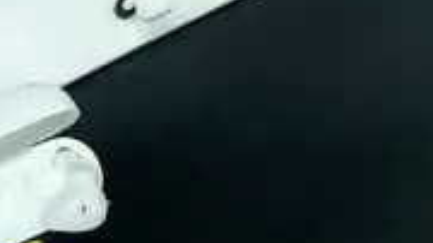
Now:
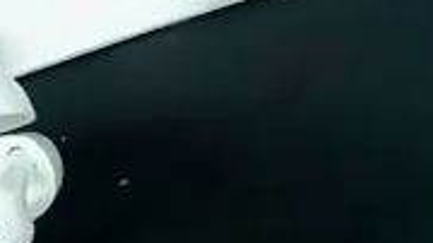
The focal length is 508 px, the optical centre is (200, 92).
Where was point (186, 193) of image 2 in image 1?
[166, 203]
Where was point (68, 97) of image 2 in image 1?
hidden
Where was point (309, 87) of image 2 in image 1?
[252, 91]
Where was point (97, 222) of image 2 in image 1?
out of view
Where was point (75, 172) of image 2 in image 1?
hidden
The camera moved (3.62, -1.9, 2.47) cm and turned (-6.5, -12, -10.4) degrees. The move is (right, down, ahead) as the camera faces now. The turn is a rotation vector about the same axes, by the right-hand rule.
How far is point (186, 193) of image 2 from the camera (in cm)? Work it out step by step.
Match in image 1: (166, 203)
Lens distortion: small
Corrected for the turn = (166, 203) rotated by (6.5, 12, 10.4) degrees = (258, 146)
Shift in x = 258 − 186 = 72 px
Pixels from centre = 258 − 200 = 58 px
Depth = (focal length × move right − pixels from centre × move ahead) ÷ shift = (508 × 3.62 − 58 × 2.47) ÷ 72 = (1838.96 − 143.26) ÷ 72 = 1695.7 ÷ 72 = 23.6 cm
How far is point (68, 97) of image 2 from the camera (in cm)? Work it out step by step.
Match in image 1: hidden, so can't triangulate
Depth by eye ≈ 23.2 cm
